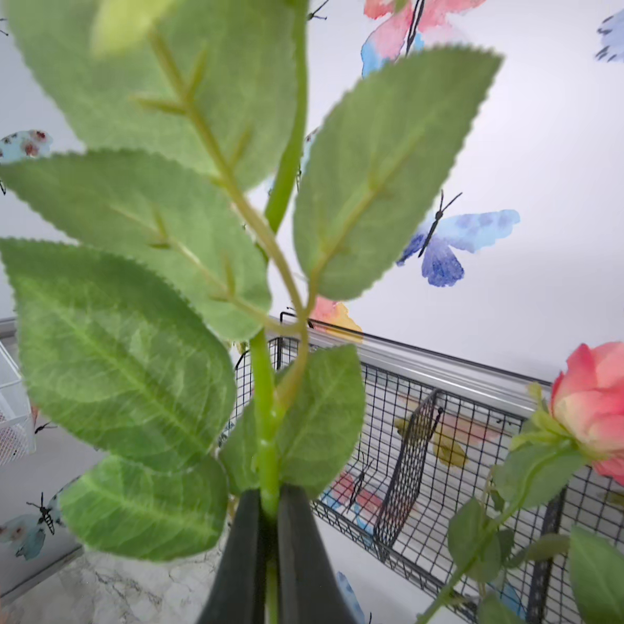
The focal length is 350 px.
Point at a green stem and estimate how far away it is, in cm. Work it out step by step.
Location: (269, 474)
Edges: (260, 331), (271, 520)
Span in the image = √((271 - 260)² + (520 - 331)²) = 189 px
Actual span ≈ 4.1 cm
Depth = focal length × actual span / span in the image = 350 × 4.1 / 189 = 7.6 cm
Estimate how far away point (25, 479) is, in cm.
59.1
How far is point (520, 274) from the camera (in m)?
0.35
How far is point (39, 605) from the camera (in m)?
0.53
